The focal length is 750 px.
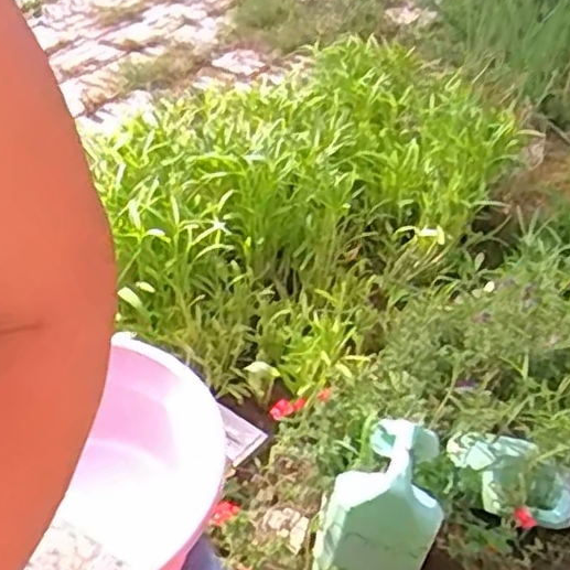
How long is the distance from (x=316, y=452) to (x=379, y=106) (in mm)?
1247

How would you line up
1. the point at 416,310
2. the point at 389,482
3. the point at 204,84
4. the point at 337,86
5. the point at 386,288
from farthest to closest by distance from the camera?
the point at 204,84
the point at 337,86
the point at 386,288
the point at 416,310
the point at 389,482

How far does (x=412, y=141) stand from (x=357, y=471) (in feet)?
3.640

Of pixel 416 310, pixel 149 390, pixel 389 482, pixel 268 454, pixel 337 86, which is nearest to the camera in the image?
pixel 149 390

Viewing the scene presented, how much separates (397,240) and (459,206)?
187 mm

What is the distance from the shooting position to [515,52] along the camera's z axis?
261.3cm

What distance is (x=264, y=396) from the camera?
60.77 inches

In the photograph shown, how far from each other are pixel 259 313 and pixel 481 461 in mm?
590

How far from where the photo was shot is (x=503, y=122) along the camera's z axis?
191.6cm

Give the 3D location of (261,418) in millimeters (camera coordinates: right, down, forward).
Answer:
(-49, 278, 1558)

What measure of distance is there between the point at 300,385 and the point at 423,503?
0.412 meters

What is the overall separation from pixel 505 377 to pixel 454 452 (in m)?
0.201

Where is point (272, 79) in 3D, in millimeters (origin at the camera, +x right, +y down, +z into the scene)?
(-44, -734, 2675)

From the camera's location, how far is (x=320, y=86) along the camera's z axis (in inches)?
95.11

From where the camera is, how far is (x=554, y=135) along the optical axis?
8.672 ft

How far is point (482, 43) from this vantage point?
2752 mm

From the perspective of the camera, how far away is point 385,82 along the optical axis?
220.8 cm

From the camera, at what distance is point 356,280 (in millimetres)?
1771

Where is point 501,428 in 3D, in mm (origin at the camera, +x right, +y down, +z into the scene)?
(385, 256, 1355)

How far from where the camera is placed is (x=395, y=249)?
6.345 ft

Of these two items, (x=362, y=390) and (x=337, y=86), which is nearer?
(x=362, y=390)

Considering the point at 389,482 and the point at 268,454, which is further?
the point at 268,454

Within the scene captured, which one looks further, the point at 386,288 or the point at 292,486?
the point at 386,288
